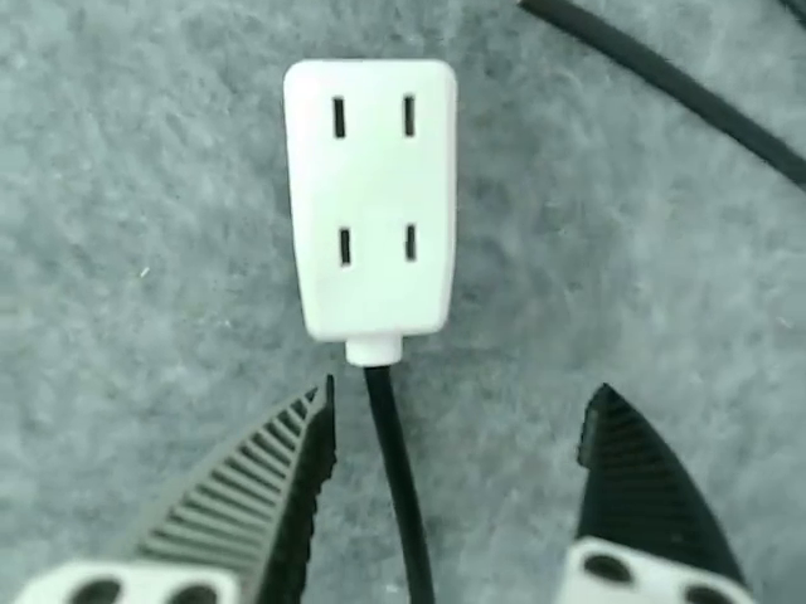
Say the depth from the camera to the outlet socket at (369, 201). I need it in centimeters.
Roughly 10.3 centimeters.
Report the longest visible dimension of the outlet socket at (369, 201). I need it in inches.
Roughly 2.3 inches.
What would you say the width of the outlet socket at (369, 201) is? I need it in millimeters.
Roughly 30 millimeters.
